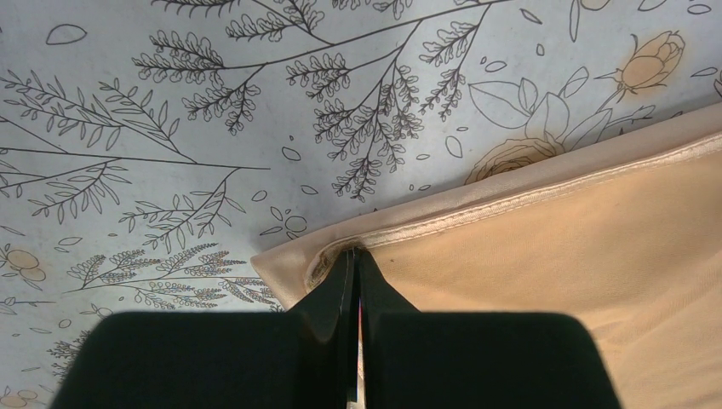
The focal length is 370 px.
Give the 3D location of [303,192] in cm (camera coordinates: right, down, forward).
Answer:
(-2.1, -0.6, 13.3)

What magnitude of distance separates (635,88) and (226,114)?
0.135 m

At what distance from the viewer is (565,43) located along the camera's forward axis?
0.111 metres

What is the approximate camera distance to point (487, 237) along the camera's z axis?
0.489 feet

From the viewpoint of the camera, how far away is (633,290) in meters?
0.173

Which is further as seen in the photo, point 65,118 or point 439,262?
point 439,262

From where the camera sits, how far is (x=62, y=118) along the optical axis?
0.112 m

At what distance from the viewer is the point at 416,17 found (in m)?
0.104

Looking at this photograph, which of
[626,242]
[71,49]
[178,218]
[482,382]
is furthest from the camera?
[626,242]

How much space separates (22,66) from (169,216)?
5.9cm

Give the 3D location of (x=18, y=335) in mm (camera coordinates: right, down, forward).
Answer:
(-153, 56, 162)

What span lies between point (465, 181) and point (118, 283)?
0.145 metres

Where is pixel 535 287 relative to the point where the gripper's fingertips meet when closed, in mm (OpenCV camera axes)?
(82, 18, 18)

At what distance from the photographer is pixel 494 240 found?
0.150 meters

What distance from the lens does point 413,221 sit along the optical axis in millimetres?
140

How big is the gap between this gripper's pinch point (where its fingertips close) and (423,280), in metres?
0.033

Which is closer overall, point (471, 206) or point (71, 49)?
point (71, 49)

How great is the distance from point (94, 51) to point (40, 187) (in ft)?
0.181

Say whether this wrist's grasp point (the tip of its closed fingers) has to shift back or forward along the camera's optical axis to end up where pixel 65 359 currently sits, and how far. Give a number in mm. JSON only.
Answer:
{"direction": "forward", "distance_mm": 24}

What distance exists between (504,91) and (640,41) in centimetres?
4.3

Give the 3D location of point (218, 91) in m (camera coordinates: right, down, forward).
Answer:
(-0.044, -0.036, 0.111)

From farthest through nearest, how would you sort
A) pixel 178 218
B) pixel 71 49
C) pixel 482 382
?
pixel 178 218
pixel 71 49
pixel 482 382

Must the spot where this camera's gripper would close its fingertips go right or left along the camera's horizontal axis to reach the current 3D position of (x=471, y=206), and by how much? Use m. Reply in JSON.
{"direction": "right", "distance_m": 0.043}

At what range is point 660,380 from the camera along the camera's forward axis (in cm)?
22.5

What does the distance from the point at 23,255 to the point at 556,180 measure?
0.203 meters

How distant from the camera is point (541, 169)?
0.133 m

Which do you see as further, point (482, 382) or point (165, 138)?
point (165, 138)
